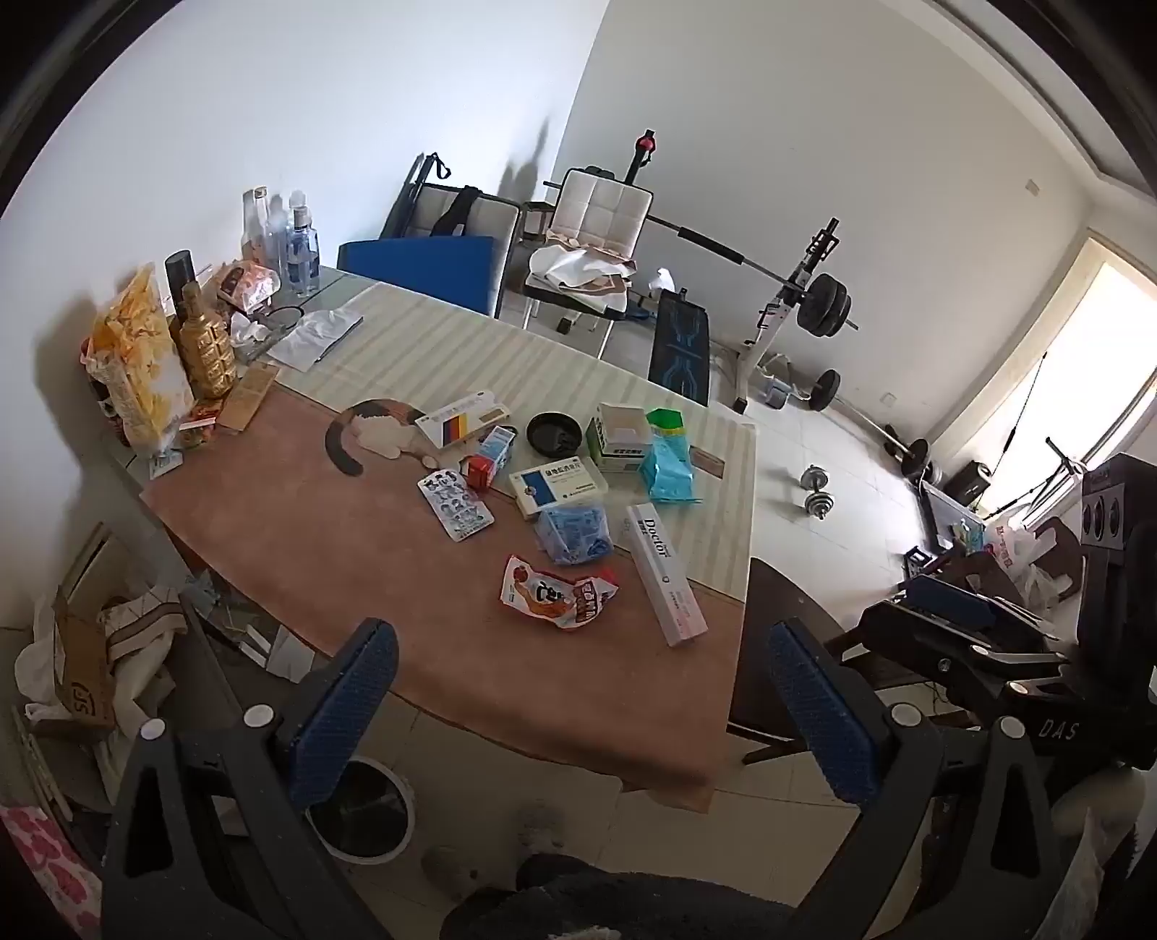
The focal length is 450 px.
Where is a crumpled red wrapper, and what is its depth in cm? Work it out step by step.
Pixel: (557, 595)
Opposite edges: (501, 583), (603, 609)
Span in pixels = sqrt((603 - 501)**2 + (609 - 583)**2) = 105 px
Real span ~ 13.1 cm
Distance from the camera = focal length * real span / span in pixels = 450 * 13.1 / 105 = 56.1 cm
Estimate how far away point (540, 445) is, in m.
0.698
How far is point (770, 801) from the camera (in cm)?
104.9
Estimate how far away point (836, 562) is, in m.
1.689
